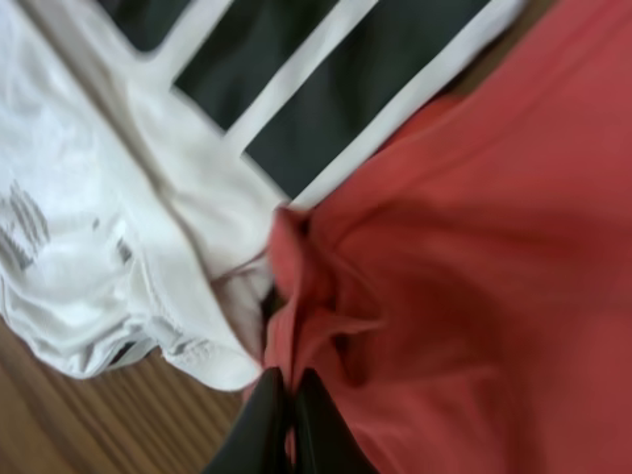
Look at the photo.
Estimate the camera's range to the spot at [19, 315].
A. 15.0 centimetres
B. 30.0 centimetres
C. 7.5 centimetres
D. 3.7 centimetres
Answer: A. 15.0 centimetres
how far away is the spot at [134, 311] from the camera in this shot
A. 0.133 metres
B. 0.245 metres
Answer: A. 0.133 metres
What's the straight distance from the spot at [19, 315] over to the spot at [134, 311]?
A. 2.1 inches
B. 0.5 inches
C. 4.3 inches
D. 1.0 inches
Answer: A. 2.1 inches
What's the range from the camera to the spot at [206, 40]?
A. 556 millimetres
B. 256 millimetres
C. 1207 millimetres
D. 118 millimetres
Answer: D. 118 millimetres
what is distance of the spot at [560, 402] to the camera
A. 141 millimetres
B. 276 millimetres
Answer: A. 141 millimetres
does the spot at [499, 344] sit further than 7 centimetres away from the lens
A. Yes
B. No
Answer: A. Yes
